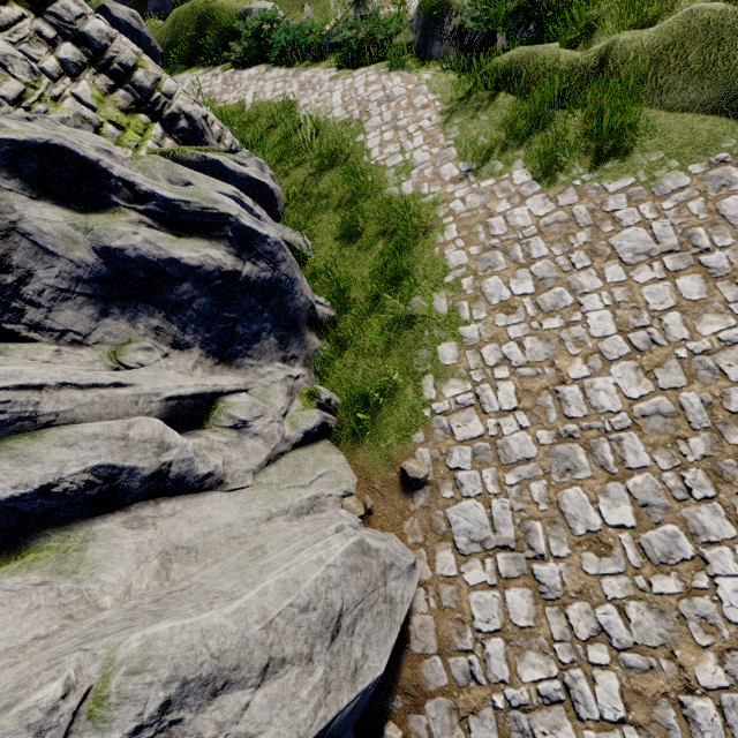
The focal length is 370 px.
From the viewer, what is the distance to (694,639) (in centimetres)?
319

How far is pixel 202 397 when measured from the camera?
3.56 meters

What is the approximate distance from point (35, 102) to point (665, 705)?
9750mm

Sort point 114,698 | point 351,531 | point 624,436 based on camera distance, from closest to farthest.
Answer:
point 114,698, point 351,531, point 624,436

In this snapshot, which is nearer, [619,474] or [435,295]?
[619,474]

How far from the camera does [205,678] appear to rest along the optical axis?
1676mm

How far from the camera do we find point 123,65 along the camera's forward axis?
20.7ft

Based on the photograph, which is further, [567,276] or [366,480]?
[567,276]

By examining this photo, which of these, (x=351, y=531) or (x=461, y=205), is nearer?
(x=351, y=531)

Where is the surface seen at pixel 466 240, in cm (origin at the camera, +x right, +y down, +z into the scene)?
(144, -190, 546)

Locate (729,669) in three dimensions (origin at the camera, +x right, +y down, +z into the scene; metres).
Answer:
(2.99, 2.50, 3.07)

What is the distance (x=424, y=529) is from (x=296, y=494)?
1.46 meters

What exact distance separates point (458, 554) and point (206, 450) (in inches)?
109

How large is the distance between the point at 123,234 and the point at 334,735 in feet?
13.3

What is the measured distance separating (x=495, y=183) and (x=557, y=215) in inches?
47.9

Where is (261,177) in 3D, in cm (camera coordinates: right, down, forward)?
(-204, -364, 699)

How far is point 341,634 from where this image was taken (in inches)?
91.4

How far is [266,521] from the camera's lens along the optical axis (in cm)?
334

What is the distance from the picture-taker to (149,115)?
22.1ft

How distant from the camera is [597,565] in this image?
3.55 m

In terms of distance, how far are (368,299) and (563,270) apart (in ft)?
8.67

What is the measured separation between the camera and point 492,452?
4156mm

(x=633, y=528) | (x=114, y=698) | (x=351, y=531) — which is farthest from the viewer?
(x=633, y=528)
